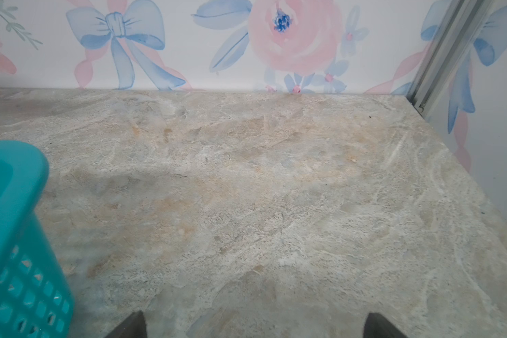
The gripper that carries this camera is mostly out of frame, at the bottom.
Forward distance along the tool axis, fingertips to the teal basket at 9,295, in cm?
1.2 centimetres
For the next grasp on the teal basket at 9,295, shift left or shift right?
Left
